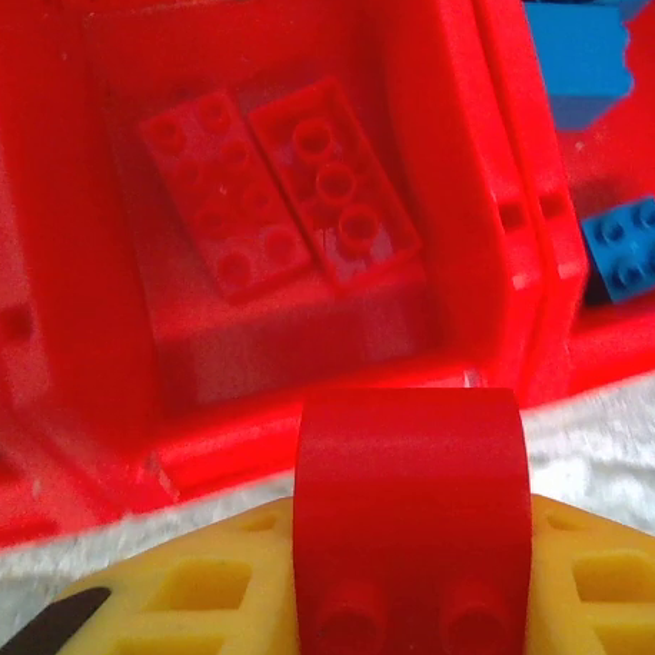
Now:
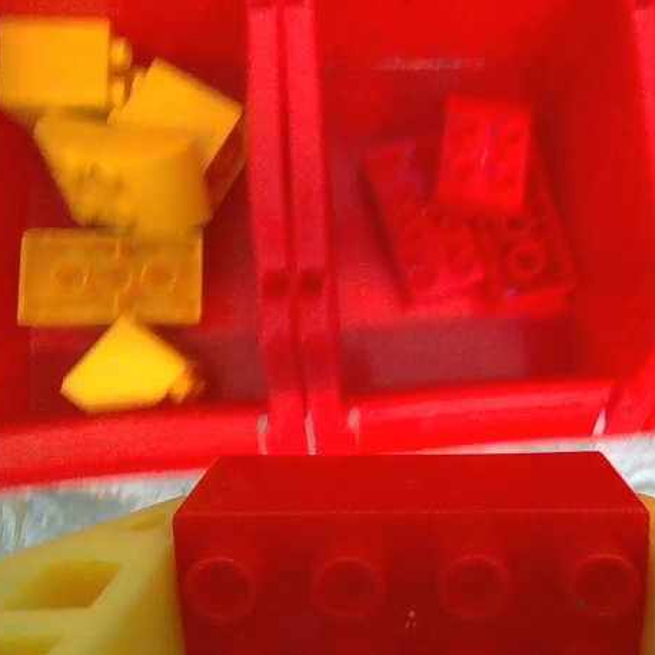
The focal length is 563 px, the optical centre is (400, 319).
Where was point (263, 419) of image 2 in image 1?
[37, 484]
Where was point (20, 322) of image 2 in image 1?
out of view
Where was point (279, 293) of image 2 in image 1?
out of view
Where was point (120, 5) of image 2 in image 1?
out of view
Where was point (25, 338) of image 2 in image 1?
out of view
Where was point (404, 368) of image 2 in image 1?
[238, 373]
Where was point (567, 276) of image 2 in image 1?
[407, 241]
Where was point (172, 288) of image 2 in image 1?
out of view
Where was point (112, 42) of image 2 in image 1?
out of view
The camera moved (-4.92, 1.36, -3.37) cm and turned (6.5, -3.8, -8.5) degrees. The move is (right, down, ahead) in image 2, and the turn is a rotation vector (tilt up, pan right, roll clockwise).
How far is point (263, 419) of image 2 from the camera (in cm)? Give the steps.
In image 1: (37, 484)
Lens distortion: small
Corrected for the turn = (37, 484) rotated by (-6.5, 3.8, 8.5) degrees = (52, 494)
Shift in x = 52 − 263 = -211 px
Pixels from centre = 52 − 400 = -348 px
Depth = (focal length × move right − pixels from centre × move ahead) / shift = (563 × (-4.92) − (-348) × (-3.37)) / (-211) = (-2769.96 − 1172.76) / (-211) = -3942.72 / (-211) = 18.7 cm
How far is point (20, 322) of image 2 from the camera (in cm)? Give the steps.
In image 1: out of view, so can't triangulate
Depth by eye ≈ 19.7 cm
